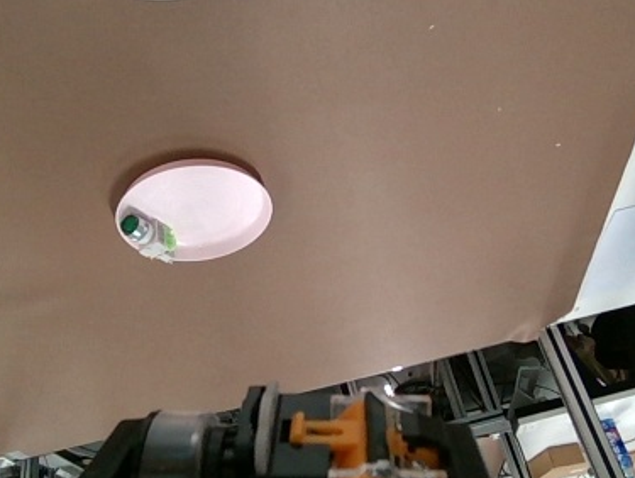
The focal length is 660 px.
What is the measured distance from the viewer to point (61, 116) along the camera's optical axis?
64.4 centimetres

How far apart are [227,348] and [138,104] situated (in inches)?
22.21

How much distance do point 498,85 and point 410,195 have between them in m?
0.197

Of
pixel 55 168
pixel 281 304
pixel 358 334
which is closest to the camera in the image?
pixel 55 168

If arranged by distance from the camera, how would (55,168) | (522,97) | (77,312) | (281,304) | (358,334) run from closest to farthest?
(55,168) → (522,97) → (77,312) → (281,304) → (358,334)

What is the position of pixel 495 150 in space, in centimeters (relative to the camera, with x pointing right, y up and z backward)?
(22.5, 11.3, -82.2)

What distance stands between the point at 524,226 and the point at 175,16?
0.623 meters

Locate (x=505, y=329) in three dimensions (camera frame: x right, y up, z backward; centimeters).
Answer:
(37.2, -17.9, -129.3)

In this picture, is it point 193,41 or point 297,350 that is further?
point 297,350

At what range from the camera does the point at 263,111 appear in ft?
2.267

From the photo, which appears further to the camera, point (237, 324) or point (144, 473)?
point (237, 324)

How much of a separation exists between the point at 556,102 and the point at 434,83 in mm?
169

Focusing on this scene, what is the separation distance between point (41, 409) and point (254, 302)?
1.528 feet

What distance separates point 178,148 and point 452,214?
1.325 feet

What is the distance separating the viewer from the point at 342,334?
116.1 centimetres

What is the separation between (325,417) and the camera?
0.138 m

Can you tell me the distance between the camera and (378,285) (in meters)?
1.042

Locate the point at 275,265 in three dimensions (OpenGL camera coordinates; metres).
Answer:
(-0.059, -0.037, -0.937)

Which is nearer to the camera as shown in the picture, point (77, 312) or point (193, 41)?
point (193, 41)

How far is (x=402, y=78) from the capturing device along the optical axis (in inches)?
27.24

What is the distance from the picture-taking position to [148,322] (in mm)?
996

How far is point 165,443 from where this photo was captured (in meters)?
0.134

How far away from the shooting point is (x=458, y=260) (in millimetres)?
1032
